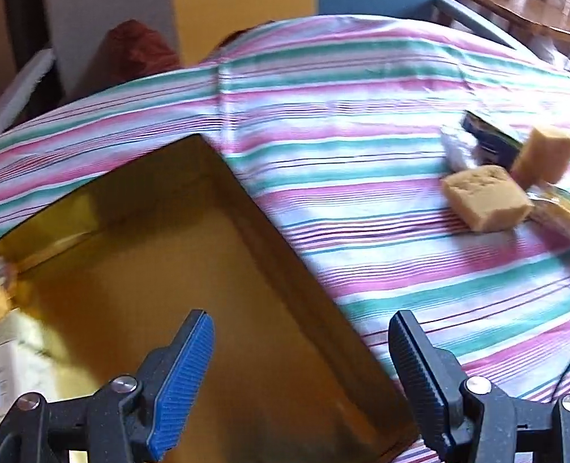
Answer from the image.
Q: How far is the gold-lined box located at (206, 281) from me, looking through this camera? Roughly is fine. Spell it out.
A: ten inches
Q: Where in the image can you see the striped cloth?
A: (365, 99)
